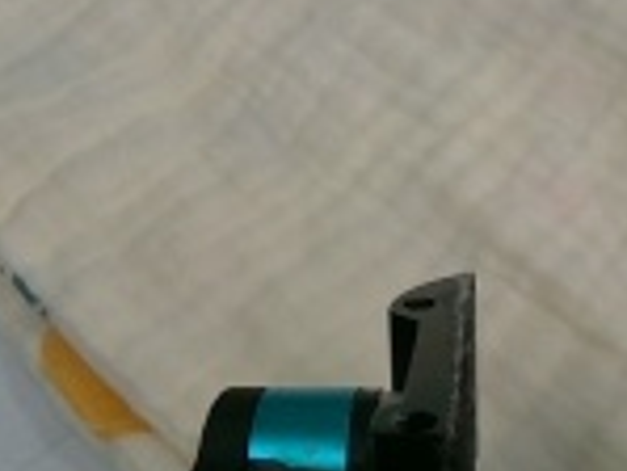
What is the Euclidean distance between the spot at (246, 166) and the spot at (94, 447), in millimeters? About 60mm
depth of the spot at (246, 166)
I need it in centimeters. About 18.0cm
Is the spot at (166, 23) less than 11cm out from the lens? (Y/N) N
